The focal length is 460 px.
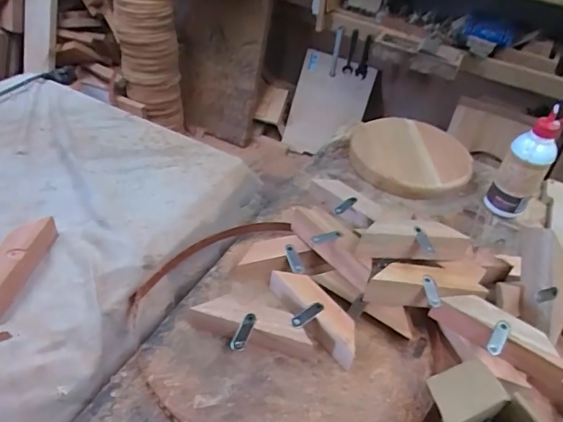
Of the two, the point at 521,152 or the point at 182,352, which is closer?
the point at 182,352

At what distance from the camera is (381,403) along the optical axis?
0.566 metres

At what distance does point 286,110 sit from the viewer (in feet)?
7.175

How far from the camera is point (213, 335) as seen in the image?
60.9 centimetres

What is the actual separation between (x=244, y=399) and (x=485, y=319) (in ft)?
1.025

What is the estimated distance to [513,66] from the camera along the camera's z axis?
5.323 ft

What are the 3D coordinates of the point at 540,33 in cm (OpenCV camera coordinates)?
(86.3, -59.0, 152.0)

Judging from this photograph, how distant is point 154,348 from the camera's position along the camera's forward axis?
595 mm

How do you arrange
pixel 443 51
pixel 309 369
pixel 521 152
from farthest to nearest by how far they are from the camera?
pixel 443 51 → pixel 521 152 → pixel 309 369

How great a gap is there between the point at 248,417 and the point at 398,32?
151.1 cm

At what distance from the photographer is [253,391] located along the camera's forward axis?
22.12 inches

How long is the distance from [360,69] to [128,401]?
64.27 inches

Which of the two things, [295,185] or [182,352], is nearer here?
[182,352]

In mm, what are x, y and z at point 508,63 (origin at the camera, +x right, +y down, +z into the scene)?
(797, -517, 1608)

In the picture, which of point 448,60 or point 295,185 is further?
point 448,60

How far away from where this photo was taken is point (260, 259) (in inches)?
26.54

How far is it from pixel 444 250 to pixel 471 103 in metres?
1.359

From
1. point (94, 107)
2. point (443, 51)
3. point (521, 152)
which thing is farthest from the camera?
point (443, 51)

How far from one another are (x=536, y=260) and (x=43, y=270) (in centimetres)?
64.1

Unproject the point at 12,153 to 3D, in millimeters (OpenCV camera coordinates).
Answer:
(-453, -97, 793)

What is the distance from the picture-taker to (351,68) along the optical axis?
6.171 feet

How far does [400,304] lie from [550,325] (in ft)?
0.620

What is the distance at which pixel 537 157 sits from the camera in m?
0.756
